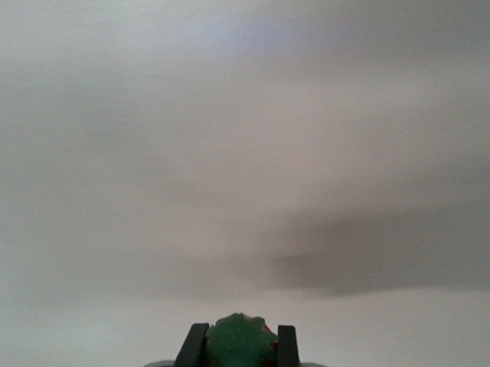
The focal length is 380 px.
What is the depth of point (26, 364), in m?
0.294
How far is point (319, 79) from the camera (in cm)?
14.9
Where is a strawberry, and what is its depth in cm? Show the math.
Pixel: (240, 344)
Endpoints: (204, 356), (275, 358)
Apparent span = √((275 - 204)² + (358 - 356)²) = 71 px
True span ≈ 2.6 cm
Distance = focal length × true span / apparent span = 380 × 2.6 / 71 = 13.9 cm
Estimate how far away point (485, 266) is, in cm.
18.1
